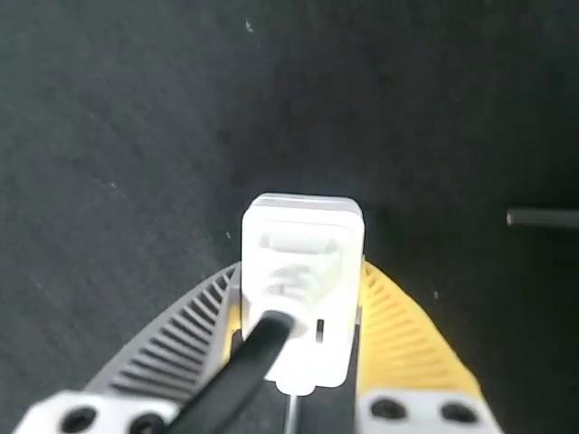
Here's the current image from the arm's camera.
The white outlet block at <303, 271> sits 4.1 in from the camera.
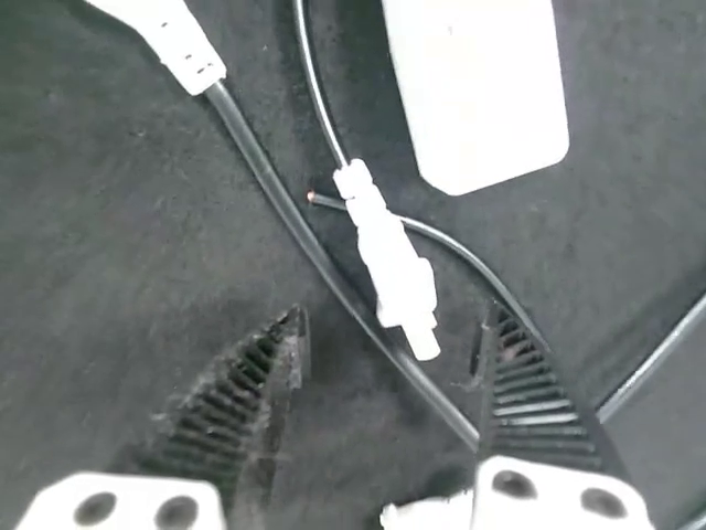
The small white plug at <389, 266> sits 4.9 in from the camera.
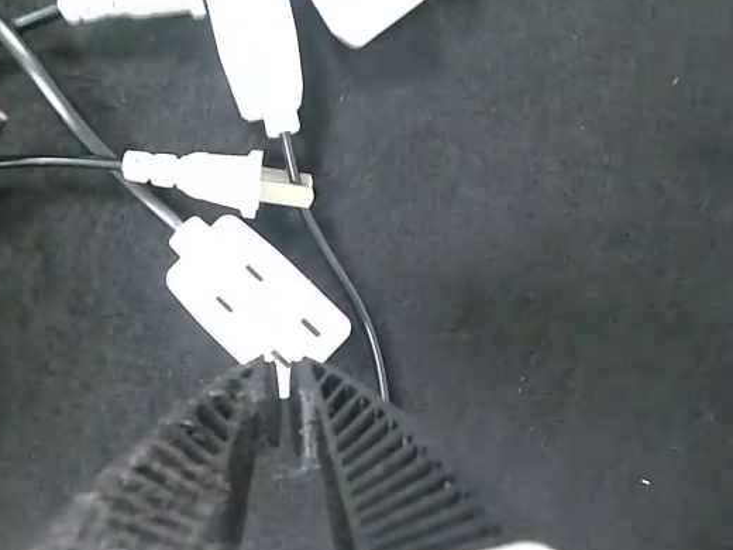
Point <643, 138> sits 8.4 in from the camera.
